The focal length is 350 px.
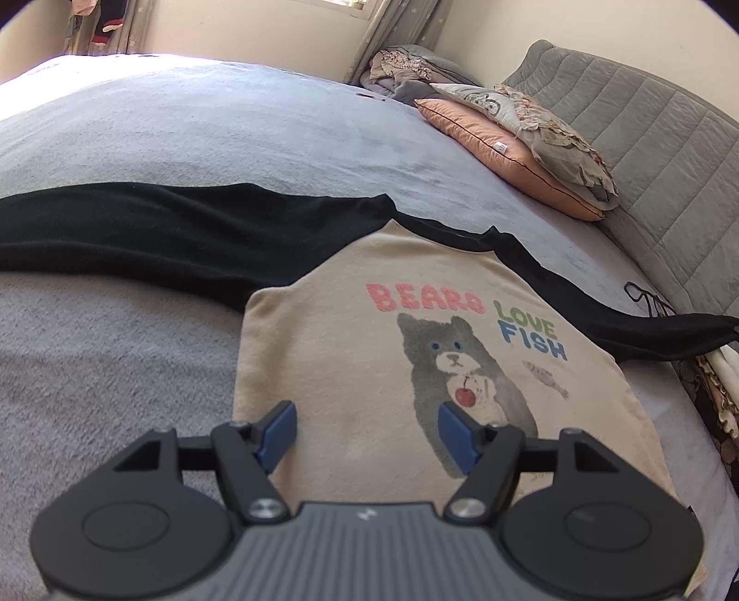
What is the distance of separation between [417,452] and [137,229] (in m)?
0.23

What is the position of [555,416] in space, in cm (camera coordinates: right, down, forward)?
(14.1, 6.7, 22.4)

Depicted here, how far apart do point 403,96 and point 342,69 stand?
28.72 inches

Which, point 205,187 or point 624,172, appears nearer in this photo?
point 205,187

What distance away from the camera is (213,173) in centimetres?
29.3

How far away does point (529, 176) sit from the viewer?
2.237ft

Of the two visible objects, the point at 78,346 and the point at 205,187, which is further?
the point at 205,187

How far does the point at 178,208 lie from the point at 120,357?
0.461ft

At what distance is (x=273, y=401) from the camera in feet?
0.52

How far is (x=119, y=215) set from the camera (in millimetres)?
202

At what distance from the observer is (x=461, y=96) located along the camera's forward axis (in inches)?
34.97

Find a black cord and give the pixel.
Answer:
(651,298)

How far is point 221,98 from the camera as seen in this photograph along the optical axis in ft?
1.70

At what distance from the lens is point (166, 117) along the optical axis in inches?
14.92

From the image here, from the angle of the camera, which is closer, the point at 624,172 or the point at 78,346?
the point at 78,346

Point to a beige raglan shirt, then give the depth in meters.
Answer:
[370,361], 0.203 meters

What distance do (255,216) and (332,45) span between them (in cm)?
225.0

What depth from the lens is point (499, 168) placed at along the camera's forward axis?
733mm

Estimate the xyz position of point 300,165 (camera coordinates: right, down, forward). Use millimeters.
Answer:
(-78, -190, 372)
